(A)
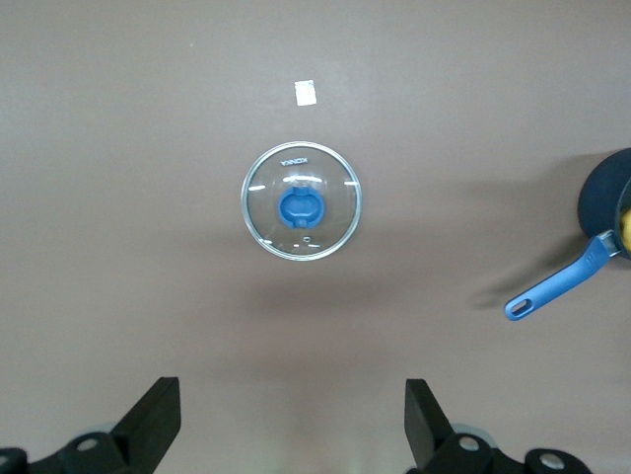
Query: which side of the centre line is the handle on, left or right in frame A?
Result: right
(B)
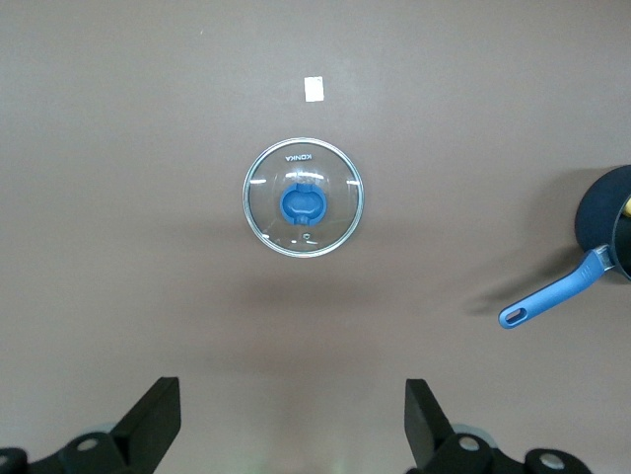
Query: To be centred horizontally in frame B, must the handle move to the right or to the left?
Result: left
